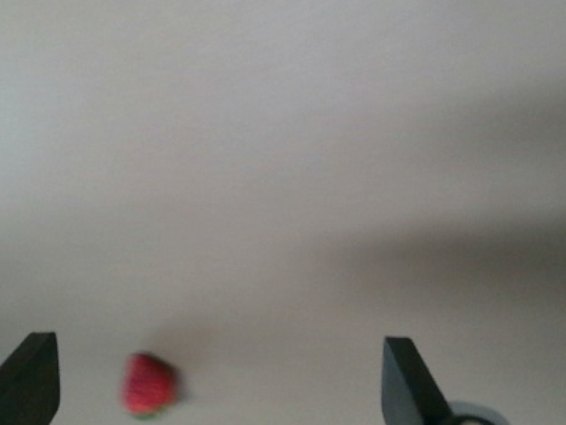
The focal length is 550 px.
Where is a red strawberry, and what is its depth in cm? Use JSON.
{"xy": [151, 380], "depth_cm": 33.4}
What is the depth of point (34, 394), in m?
0.132
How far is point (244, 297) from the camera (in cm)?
30.9
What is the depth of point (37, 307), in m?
0.367
